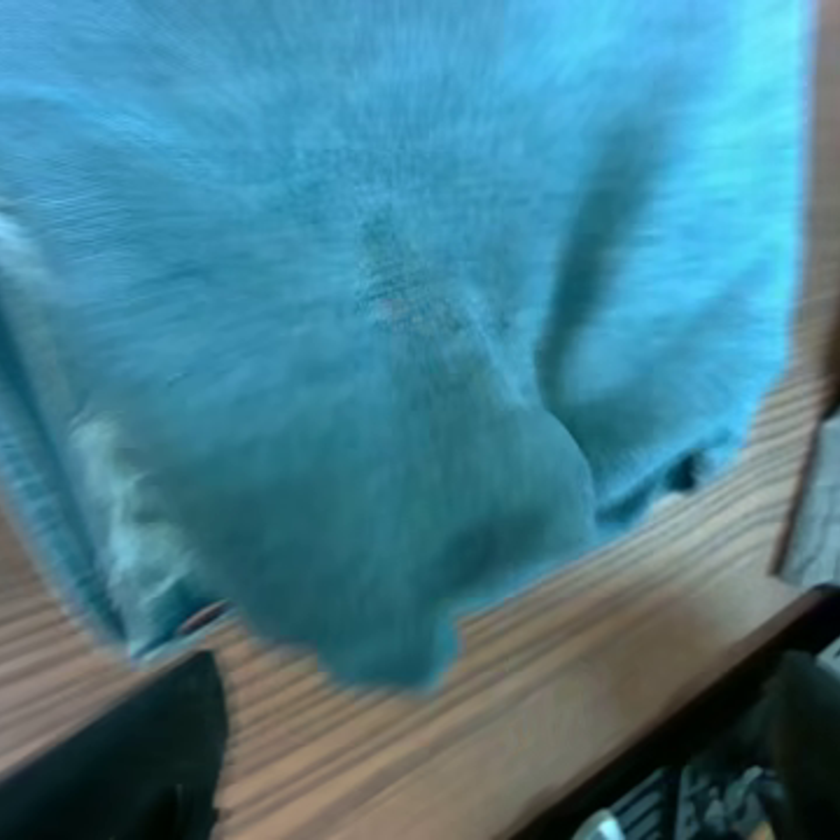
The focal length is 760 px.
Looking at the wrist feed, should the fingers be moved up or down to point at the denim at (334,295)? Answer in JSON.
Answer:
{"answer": "up"}
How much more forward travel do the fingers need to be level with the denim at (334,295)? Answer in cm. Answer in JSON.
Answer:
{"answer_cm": 8.7}
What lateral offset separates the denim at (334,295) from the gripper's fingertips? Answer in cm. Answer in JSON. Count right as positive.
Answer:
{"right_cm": -3.6}
